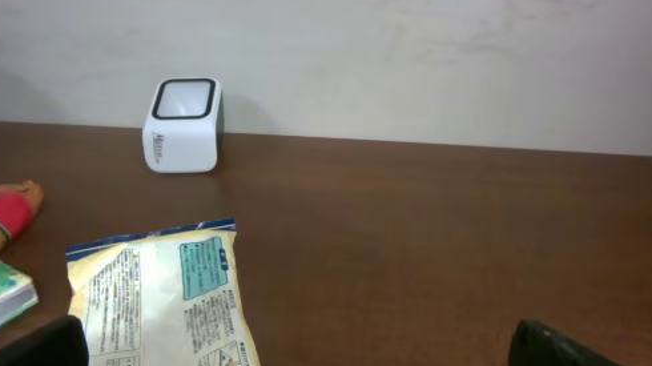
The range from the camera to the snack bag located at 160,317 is 11 in.
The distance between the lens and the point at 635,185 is 21 in.
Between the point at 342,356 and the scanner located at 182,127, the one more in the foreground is the point at 342,356.
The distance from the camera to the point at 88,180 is 20 in.
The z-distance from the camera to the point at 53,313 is 13 in.
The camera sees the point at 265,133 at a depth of 25 in.
